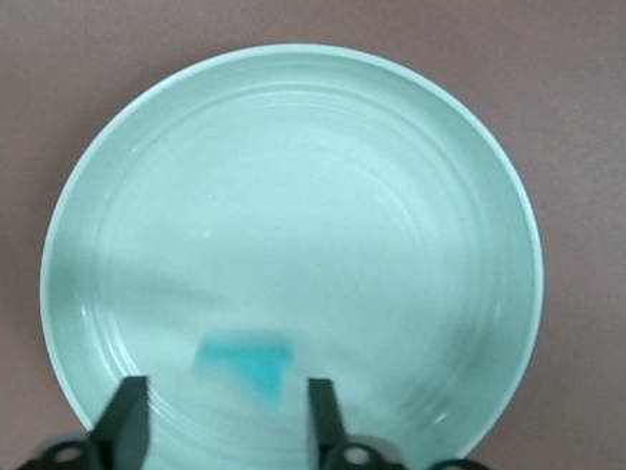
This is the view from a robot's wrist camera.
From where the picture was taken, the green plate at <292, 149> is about 22.7 centimetres away.
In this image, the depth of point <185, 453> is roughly 24.3 centimetres.
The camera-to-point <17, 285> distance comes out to 23.2 centimetres.
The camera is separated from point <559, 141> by 24.6 centimetres.
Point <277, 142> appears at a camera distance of 22.5 centimetres.
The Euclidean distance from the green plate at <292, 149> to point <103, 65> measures 8.5 centimetres.
